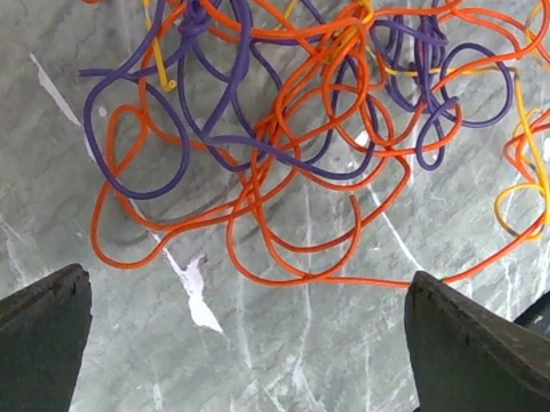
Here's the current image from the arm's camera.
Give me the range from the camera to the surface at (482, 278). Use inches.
About 10.7 inches.
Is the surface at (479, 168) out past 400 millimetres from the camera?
no
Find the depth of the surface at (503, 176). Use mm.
About 261 millimetres.
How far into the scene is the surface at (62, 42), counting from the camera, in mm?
It's about 166 millimetres away.
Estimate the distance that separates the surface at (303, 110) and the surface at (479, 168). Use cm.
9.4 centimetres
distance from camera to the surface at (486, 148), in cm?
Somewhere near 25.2 centimetres.
